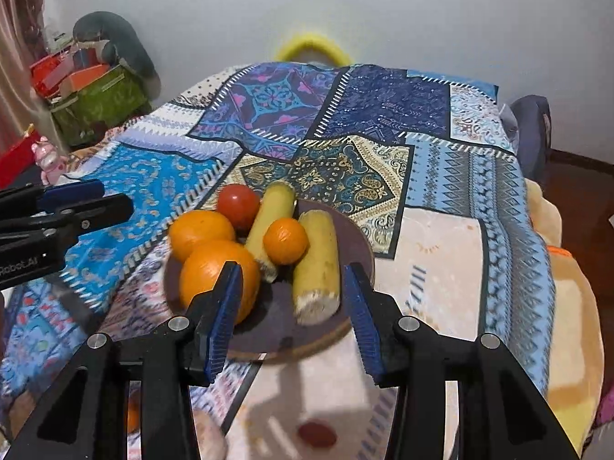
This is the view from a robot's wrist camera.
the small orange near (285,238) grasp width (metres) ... 0.04
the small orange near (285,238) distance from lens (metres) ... 0.21
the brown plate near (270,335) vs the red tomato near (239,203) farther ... red tomato
